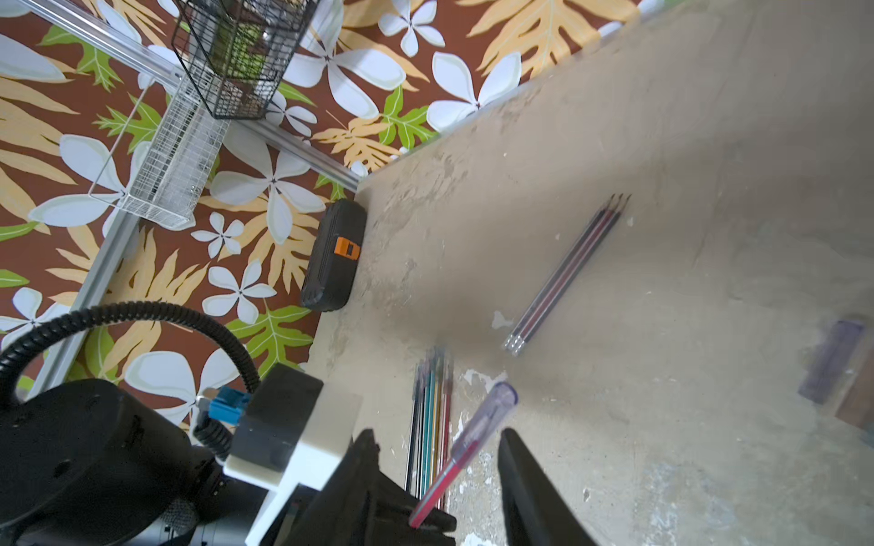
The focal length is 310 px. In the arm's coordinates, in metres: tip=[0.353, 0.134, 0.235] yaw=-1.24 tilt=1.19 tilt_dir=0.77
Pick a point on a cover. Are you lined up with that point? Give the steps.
Cover: at (488, 416)
Where the gripper would land, going straight down: (652, 461)
Gap right in the picture ~ -0.001 m
Gap up in the picture ~ 0.011 m
Picture right, in the arm's axes = (cos(yaw), sin(yaw)) = (cos(-1.24), sin(-1.24)) = (0.325, -0.946)
Picture up, in the arm's axes = (-sin(yaw), cos(yaw)) = (0.946, 0.325)
Move = gap right * picture right + gap up * picture up = -0.001 * (0.325, -0.946) + 0.011 * (0.946, 0.325) = (0.010, 0.005) m
Goal = tip + move = (0.353, 0.134) + (0.010, 0.005) = (0.363, 0.139) m
Length of the move = sqrt(0.010**2 + 0.005**2) = 0.011 m
Lined up (within 0.02 m)? 0.011 < 0.02, so yes
